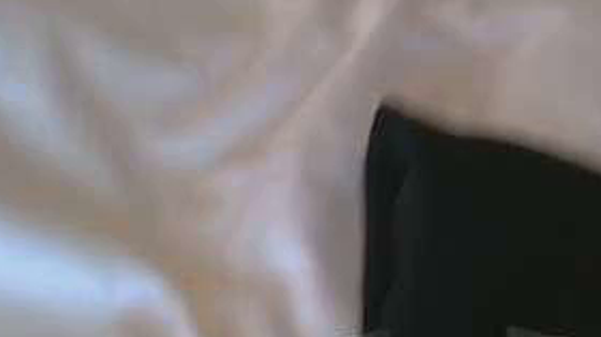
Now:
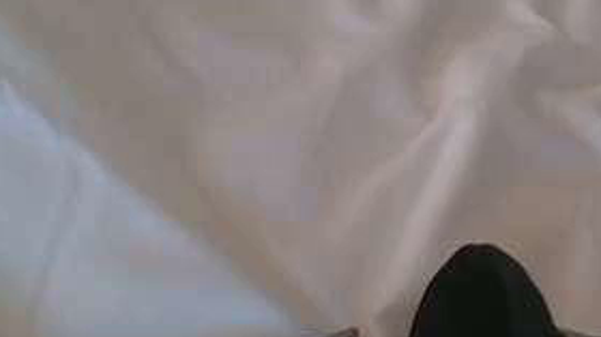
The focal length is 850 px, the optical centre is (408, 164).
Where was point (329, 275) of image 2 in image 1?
[309, 160]
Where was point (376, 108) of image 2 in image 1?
[314, 55]
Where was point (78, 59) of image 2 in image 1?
[134, 81]
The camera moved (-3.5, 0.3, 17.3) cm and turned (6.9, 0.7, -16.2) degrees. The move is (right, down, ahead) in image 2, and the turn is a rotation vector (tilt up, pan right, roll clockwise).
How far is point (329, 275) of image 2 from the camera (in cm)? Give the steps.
Match in image 1: (309, 160)
Lens distortion: small
Corrected for the turn = (309, 160) rotated by (-6.9, -0.7, 16.2) degrees = (289, 232)
Shift in y = 232 - 275 = -43 px
Pixels from centre = 232 - 164 = 68 px
Depth = (focal length * move down - pixels from centre * move ahead) / shift = (850 * 0.3 - 68 * 17.3) / (-43) = (255 - 1176.4) / (-43) = -921.4 / (-43) = 21.4 cm
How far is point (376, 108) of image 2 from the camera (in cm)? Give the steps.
Match in image 1: (314, 55)
Lens distortion: small
Corrected for the turn = (314, 55) rotated by (-6.9, -0.7, 16.2) degrees = (324, 133)
Shift in x = 324 - 376 = -52 px
Pixels from centre = 324 - 408 = -84 px
Depth = (focal length * move right - pixels from centre * move ahead) / shift = (850 * (-3.5) - (-84) * 17.3) / (-52) = (-2975 - (-1453.2)) / (-52) = -1521.8 / (-52) = 29.3 cm
